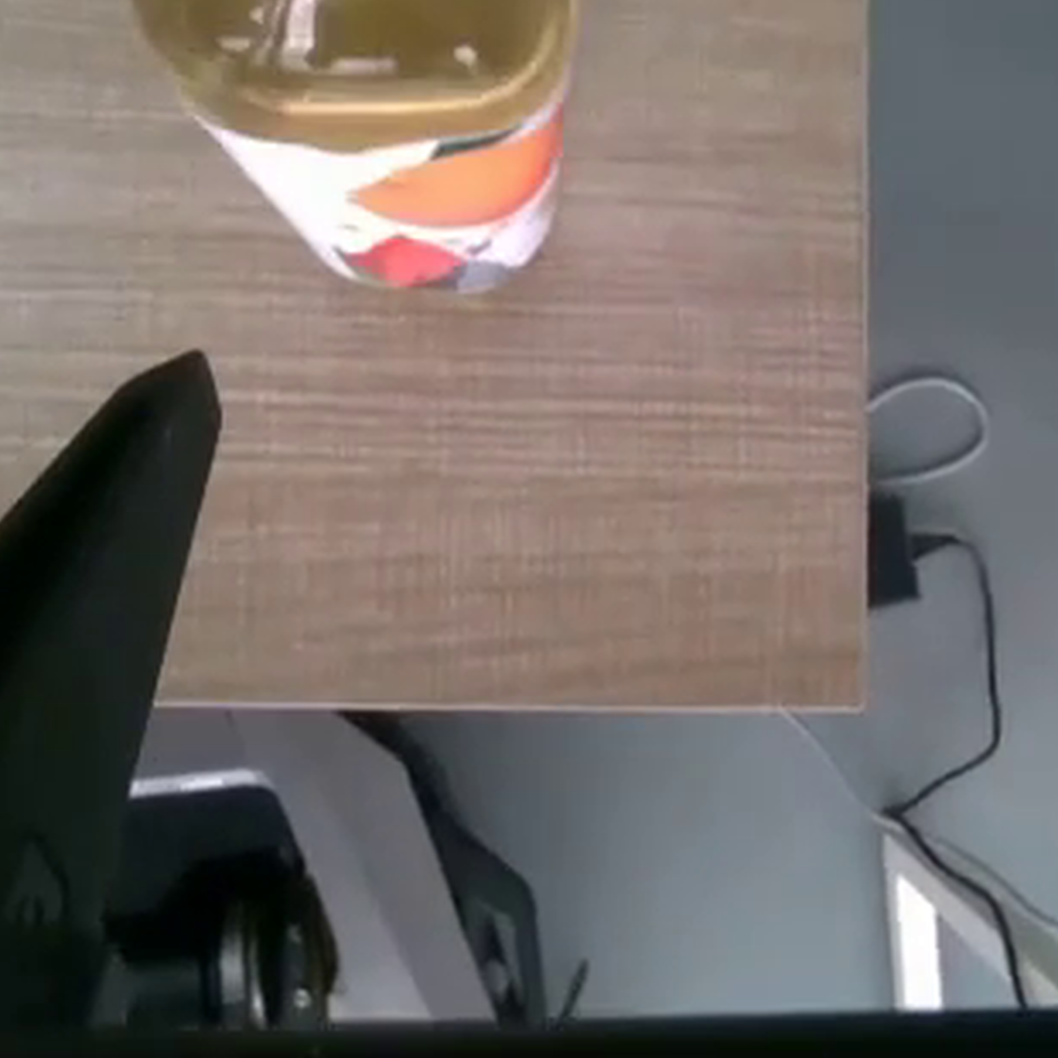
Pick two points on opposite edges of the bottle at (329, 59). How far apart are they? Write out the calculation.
True span ≈ 5.5 cm
Opposite edges: (165, 59), (568, 59)
Span in the image = 568 − 165 = 403 px
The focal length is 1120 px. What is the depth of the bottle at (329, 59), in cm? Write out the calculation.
Distance from the camera = focal length × true span / span in the image = 1120 × 5.5 / 403 = 15.3 cm
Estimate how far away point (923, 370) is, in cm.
105.6
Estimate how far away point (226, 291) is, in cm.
28.8
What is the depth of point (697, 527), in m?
0.289
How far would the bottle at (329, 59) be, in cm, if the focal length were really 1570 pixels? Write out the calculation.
Distance from the camera = focal length × true span / span in the image = 1570 × 5.5 / 403 = 21.4 cm
